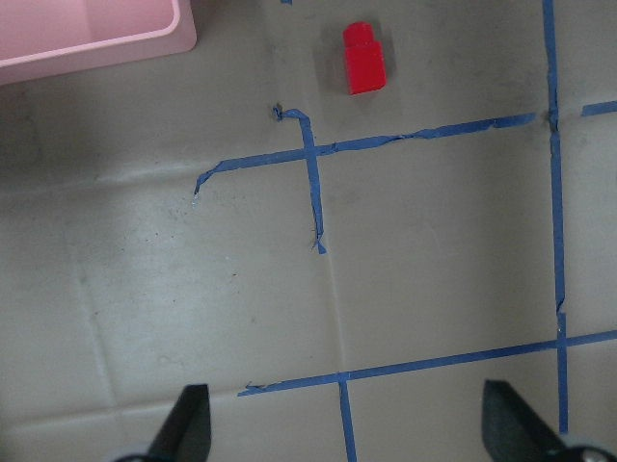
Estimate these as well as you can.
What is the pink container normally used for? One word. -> Storage
What's the camera's distance to the spot at (441, 346) in cm? -> 48.1
How do the spot at (446, 446) and the spot at (472, 77) compare, which is closer to the camera? -> spot at (472, 77)
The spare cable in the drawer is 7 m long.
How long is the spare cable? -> The spare cable is 7 m long.
What's the as-the-crow-flies distance from the red block seen at (364, 58) to the spot at (349, 351) in cm? -> 29.4
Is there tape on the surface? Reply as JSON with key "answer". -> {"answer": "yes"}
From the camera's point of view, is the red block seen at (364, 58) more than 70 centimeters away? (yes/no) -> No
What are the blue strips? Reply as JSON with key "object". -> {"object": "tape"}
